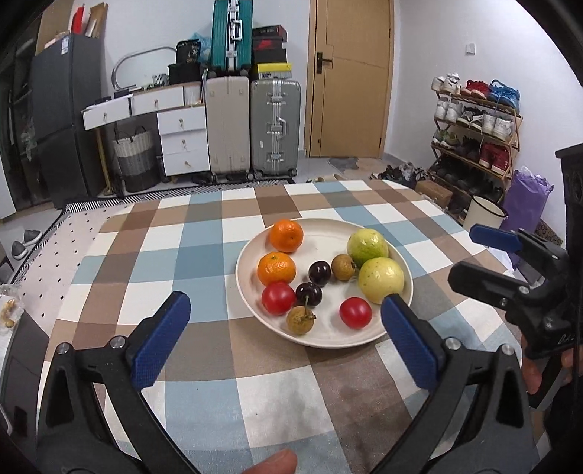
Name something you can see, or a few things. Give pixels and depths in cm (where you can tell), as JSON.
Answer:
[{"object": "cream plate", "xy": [320, 338]}, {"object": "shoe rack", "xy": [476, 139]}, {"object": "dark fridge", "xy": [64, 118]}, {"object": "table", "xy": [201, 251], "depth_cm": 37.4}, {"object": "wooden door", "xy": [351, 72], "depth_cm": 226.3}]

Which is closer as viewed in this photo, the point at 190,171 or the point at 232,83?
the point at 232,83

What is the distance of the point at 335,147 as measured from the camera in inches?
112.40

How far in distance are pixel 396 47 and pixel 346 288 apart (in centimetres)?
351.1

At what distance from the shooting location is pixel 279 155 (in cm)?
202.4

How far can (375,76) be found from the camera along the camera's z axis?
2.342 metres

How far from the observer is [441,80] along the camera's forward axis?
1.369 metres

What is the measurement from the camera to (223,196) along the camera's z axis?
546 mm

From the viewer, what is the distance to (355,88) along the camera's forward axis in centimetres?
241.2

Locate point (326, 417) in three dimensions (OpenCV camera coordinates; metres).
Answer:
(0.036, 0.182, 0.176)

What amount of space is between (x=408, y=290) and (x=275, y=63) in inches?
83.42

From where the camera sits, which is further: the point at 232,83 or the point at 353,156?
the point at 353,156

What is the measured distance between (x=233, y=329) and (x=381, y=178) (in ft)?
7.654

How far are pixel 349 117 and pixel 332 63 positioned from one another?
76.3cm

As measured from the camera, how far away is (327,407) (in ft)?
0.609

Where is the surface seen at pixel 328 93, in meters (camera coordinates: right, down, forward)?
(0.471, -1.755, 2.390)

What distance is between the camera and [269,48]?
1.595m

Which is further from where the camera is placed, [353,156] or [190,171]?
[353,156]
